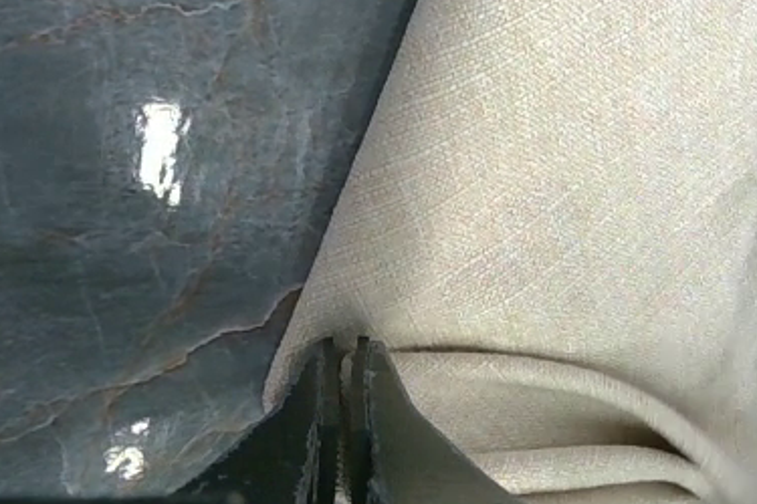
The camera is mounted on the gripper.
Q: How far ahead of the fingertips is the cloth seen at (661, 220), measured along the gripper's pointing direction?
A. 119mm
B. 73mm
C. 196mm
D. 44mm
A: D. 44mm
Q: Work out how far left or right the cloth seen at (661, 220) is from the claw.
A. left 73mm
B. right 73mm
A: B. right 73mm
